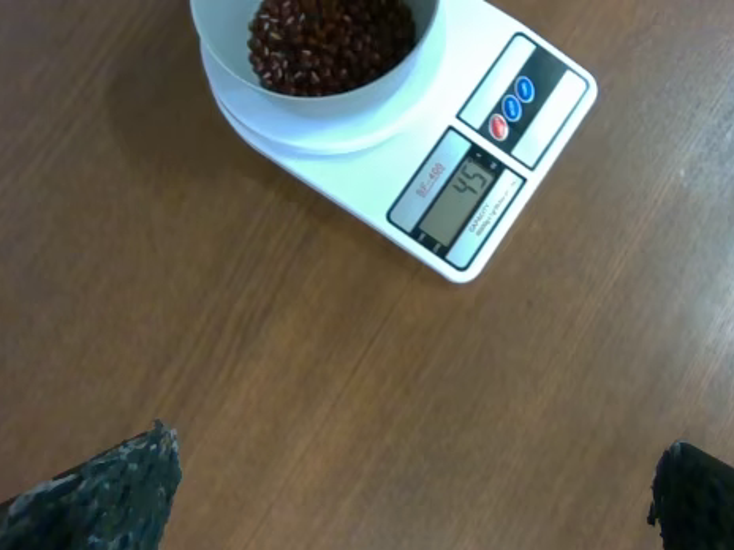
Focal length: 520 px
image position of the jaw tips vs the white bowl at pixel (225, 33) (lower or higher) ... lower
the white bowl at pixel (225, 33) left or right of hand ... left
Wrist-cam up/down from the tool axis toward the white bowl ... up
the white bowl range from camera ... 26 centimeters
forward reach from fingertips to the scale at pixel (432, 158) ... 23 centimeters
